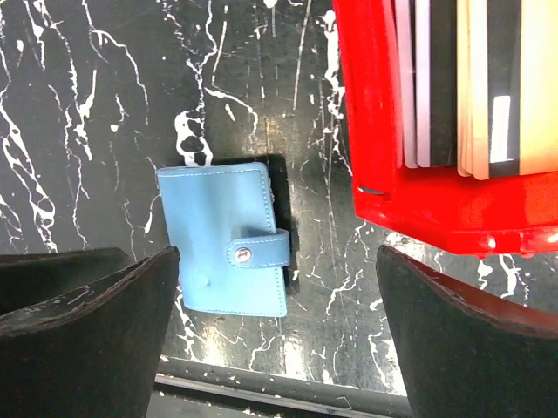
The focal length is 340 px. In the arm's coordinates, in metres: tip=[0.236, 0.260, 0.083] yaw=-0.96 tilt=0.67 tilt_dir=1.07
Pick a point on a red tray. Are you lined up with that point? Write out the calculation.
Red tray: pixel (462, 215)
Going straight down, the gripper lands at: (317, 213)
Error right in the picture ≈ 0.072 m
Error up in the picture ≈ 0.022 m
Picture right, in the arm's axes = (cos(yaw), sin(yaw)) = (cos(-0.96), sin(-0.96)) = (0.574, -0.819)
Picture up, in the arm's axes = (-sin(yaw), cos(yaw)) = (0.819, 0.574)
Move = error right × picture right + error up × picture up = 0.072 × (0.574, -0.819) + 0.022 × (0.819, 0.574) = (0.059, -0.046) m
New position = tip + move = (0.236, 0.260) + (0.059, -0.046) = (0.295, 0.214) m
Length of the move = √(0.059² + (-0.046)²) = 0.075 m
Lined up (within 0.02 m)? 0.075 ≥ 0.02, so no
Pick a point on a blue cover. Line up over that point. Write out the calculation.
Blue cover: pixel (218, 208)
Going straight down, the gripper lands at: (317, 213)
Error right in the picture ≈ -0.059 m
Error up in the picture ≈ 0.003 m
Picture right, in the arm's axes = (cos(yaw), sin(yaw)) = (cos(-0.96), sin(-0.96)) = (0.574, -0.819)
Picture up, in the arm's axes = (-sin(yaw), cos(yaw)) = (0.819, 0.574)
Move = error right × picture right + error up × picture up = -0.059 × (0.574, -0.819) + 0.003 × (0.819, 0.574) = (-0.031, 0.050) m
New position = tip + move = (0.236, 0.260) + (-0.031, 0.050) = (0.205, 0.310) m
Length of the move = √((-0.031)² + 0.050²) = 0.059 m
Lined up already (within 0.02 m)? 0.059 ≥ 0.02, so no
